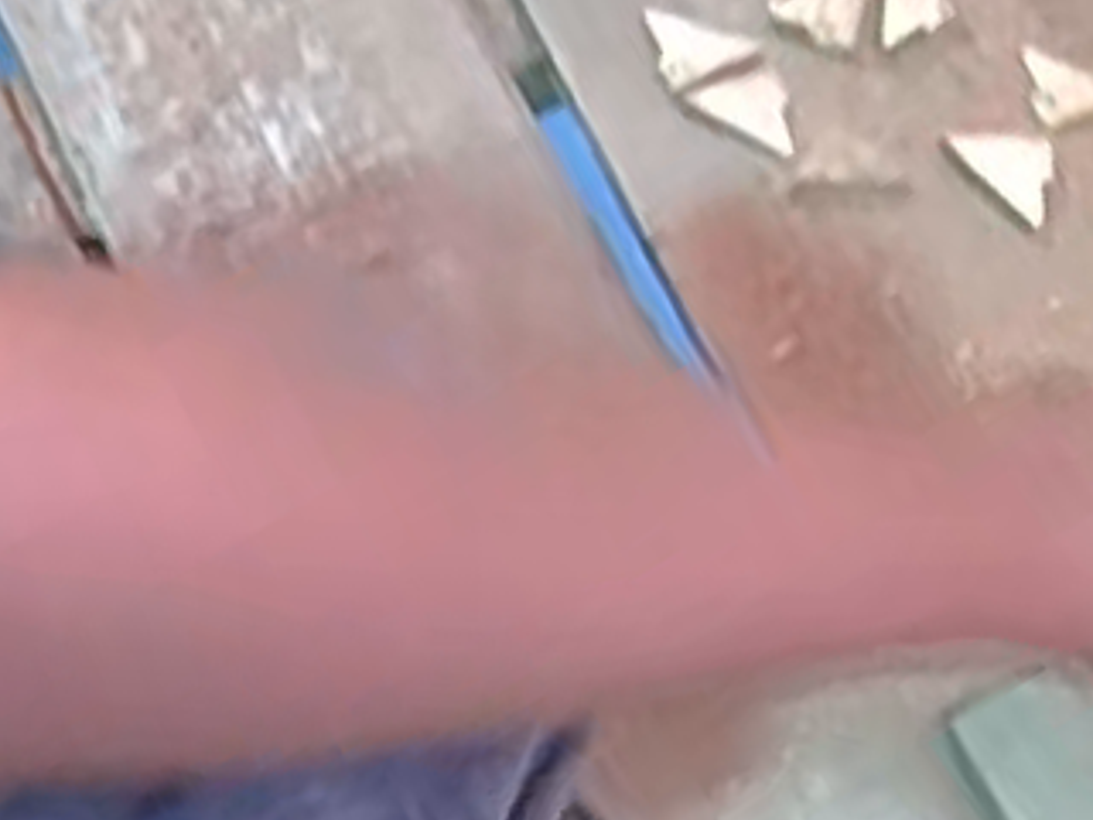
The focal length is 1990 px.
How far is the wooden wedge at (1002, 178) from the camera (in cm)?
60.5
